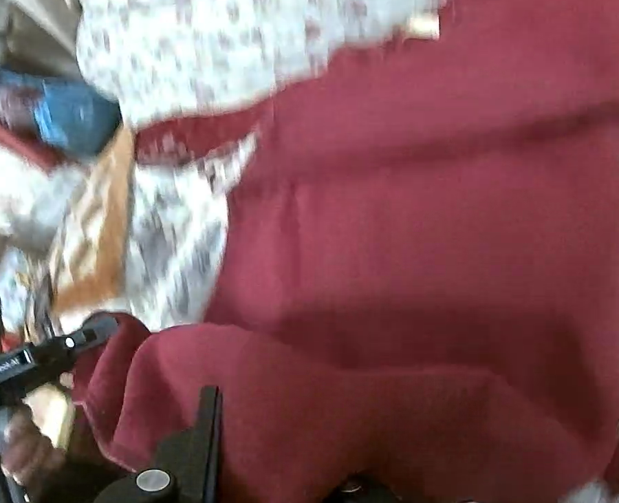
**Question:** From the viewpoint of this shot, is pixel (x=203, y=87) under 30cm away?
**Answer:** nope

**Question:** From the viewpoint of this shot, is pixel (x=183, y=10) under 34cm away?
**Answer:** nope

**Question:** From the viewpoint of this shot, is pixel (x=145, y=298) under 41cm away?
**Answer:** nope

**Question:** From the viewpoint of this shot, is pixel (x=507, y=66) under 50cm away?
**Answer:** yep

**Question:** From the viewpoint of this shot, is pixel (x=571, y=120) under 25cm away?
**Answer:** yep

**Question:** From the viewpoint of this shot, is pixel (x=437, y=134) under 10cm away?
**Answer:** nope

